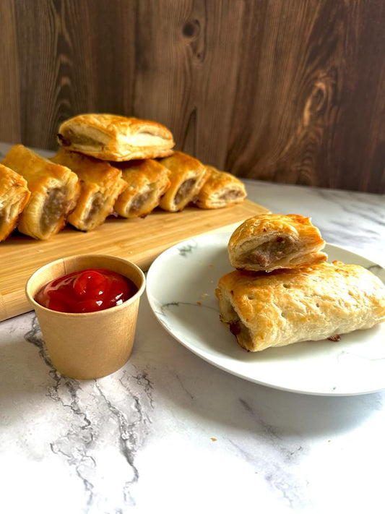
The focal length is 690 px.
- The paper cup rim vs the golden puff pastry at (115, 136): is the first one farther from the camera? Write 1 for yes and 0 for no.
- 0
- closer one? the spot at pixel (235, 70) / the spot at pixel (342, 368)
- Closer: the spot at pixel (342, 368)
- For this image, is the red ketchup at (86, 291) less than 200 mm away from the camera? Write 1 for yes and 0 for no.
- 0
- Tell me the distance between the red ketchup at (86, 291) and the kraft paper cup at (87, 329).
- Around 23 mm.
